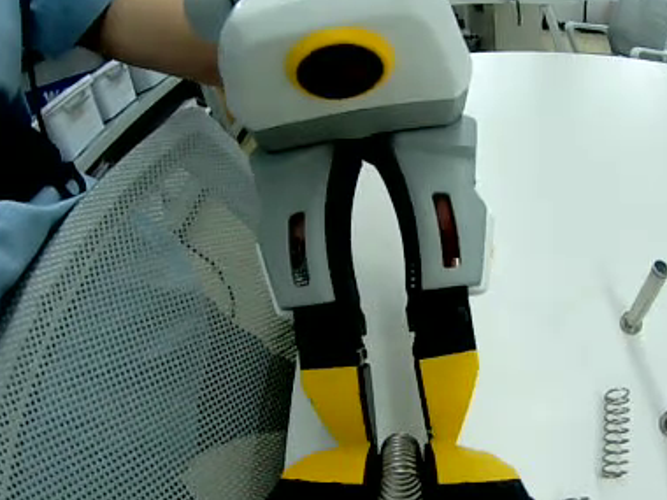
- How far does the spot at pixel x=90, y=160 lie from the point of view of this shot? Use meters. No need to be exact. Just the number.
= 1.17
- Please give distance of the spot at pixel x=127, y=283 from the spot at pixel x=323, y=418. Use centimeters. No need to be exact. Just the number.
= 17
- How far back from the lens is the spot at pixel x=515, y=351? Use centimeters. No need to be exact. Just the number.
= 20
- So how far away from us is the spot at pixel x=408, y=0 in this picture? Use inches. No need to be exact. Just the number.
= 3
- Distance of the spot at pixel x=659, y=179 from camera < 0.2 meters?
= no
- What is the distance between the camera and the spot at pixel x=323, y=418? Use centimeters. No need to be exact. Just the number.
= 12
